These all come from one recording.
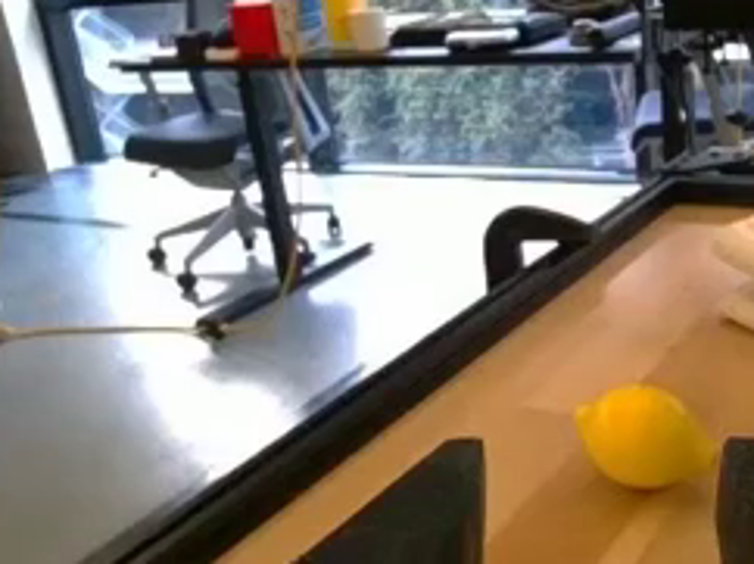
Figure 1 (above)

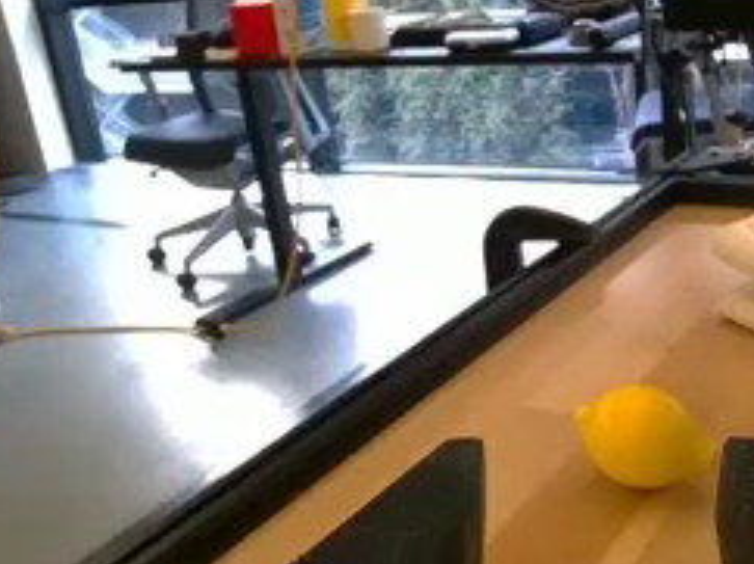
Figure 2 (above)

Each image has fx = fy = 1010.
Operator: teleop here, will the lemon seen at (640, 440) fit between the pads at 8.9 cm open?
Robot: Yes
